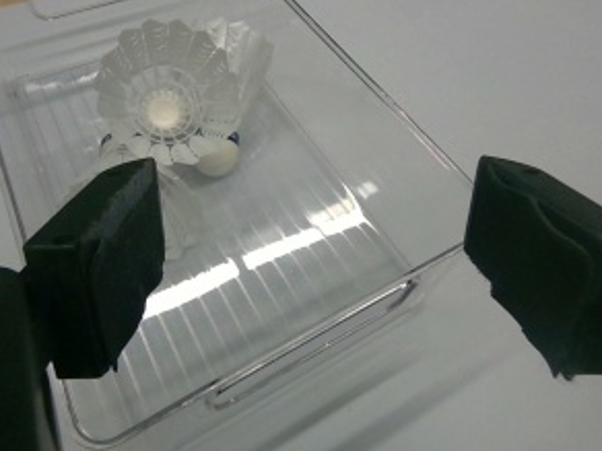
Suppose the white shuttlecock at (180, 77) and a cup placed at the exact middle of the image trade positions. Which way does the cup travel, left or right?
left
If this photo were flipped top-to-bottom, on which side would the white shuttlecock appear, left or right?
left
